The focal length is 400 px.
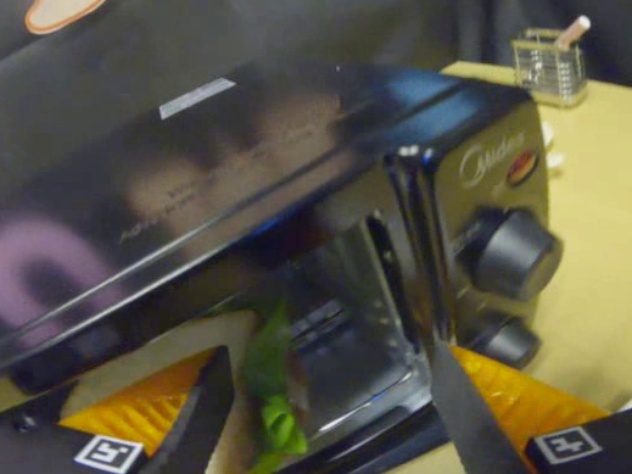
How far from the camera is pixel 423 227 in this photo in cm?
10.6

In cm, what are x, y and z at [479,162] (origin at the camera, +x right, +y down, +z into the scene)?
(4.5, -2.3, 10.1)

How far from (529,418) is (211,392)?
0.096 meters

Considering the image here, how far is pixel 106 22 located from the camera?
390 millimetres

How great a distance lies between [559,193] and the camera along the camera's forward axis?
316 millimetres

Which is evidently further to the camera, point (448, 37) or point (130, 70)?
point (448, 37)

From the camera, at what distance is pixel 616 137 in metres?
0.342

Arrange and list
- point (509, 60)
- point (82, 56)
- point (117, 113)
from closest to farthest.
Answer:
point (82, 56)
point (117, 113)
point (509, 60)

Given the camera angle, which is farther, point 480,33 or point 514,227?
point 480,33

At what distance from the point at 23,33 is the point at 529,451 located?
61.9 cm

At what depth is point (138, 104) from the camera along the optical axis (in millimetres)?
469

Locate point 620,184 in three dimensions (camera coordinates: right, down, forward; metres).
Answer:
(0.280, -0.047, 0.288)

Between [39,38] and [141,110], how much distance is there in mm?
195

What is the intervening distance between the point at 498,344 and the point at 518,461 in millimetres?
90

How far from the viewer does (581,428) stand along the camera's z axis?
0.224 feet

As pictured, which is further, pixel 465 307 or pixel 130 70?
pixel 130 70

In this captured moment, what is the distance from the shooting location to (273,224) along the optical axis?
0.091 meters

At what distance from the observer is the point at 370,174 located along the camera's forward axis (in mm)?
97

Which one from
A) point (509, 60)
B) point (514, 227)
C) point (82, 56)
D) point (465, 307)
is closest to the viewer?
point (514, 227)

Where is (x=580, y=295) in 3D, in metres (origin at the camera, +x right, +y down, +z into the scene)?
(0.180, 0.051, 0.229)

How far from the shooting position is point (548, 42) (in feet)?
1.294

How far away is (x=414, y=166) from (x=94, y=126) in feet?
1.671
